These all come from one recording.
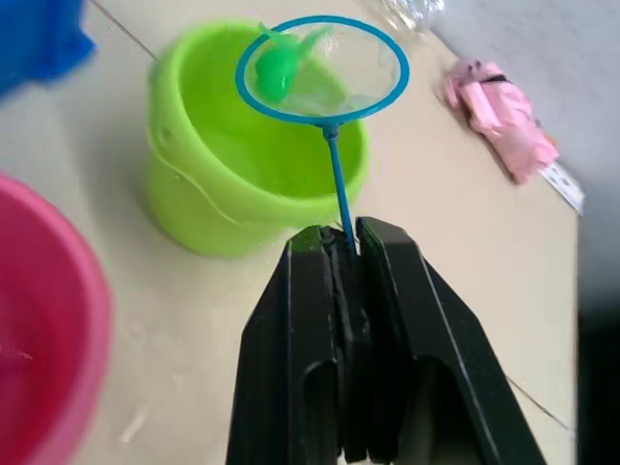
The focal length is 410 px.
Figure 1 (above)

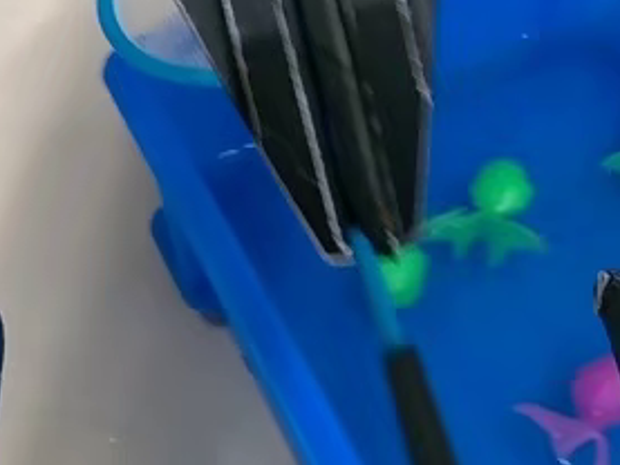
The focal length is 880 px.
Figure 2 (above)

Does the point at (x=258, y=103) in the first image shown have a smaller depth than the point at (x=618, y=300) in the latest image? Nope
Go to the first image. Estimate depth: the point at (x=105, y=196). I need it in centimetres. 23.8 centimetres
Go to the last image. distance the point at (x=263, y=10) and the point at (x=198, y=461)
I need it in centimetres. 19.0 centimetres
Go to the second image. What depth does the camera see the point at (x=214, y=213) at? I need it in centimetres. 21.9 centimetres
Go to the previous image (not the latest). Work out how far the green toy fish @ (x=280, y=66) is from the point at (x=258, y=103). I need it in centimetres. 2.7 centimetres
